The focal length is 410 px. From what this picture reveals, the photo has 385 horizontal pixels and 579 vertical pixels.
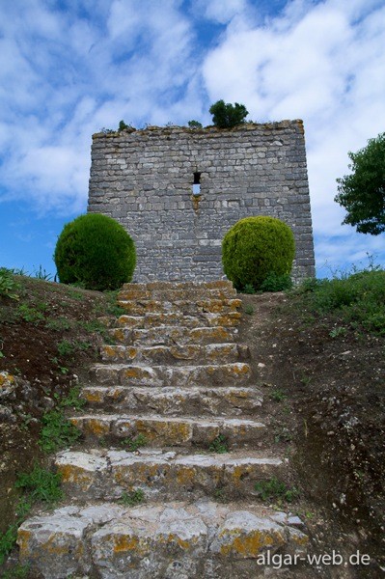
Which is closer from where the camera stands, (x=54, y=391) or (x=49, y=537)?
(x=49, y=537)

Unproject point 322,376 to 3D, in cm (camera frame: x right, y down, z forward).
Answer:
(108, 73, 344)

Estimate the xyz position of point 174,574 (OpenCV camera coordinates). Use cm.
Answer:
(-9, 146, 211)

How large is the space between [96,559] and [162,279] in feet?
29.0

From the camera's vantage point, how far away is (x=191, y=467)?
2.67 m

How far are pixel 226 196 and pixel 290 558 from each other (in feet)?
32.3

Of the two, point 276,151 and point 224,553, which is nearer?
point 224,553

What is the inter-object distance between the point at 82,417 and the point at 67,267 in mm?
4222

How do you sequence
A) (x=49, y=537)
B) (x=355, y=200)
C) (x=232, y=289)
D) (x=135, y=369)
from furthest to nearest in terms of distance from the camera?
(x=355, y=200), (x=232, y=289), (x=135, y=369), (x=49, y=537)

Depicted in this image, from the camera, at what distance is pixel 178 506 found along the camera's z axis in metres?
2.51

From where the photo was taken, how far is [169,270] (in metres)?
10.8

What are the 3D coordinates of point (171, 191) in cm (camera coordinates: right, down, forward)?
(-58, -267, 1127)

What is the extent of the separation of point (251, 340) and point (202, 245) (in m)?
6.52

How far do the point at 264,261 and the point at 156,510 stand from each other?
5216 mm

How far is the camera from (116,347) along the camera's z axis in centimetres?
425

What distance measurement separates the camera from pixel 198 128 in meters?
11.7

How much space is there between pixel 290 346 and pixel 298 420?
1150mm

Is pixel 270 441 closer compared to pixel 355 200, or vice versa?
pixel 270 441

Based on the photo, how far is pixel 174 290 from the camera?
586 cm

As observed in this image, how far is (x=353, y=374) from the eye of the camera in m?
3.23

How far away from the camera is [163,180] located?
11.4 metres

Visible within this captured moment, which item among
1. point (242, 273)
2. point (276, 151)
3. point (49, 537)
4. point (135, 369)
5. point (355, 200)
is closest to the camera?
point (49, 537)

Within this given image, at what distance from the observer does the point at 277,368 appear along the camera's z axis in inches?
156
